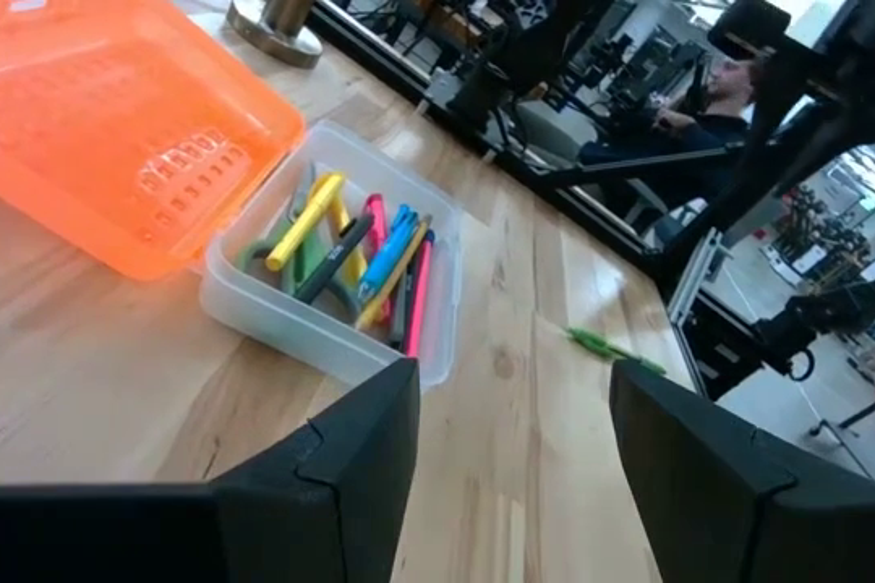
Q1. If y counts upward from the bottom of the image, does min(y of the lid located at (123, 130), y of the blue pen located at (404, 224)) equal the y of the lid located at (123, 130)?
A1. no

Q2. Hand placement for shoving the blue pen located at (404, 224) toward the gripper: right or left side of it, from the camera's view?
A2. left

Q3. From the camera's view, which side of the blue pen located at (404, 224) should I push, left or right, to slide it away from the lid located at (123, 130)?
A3. left

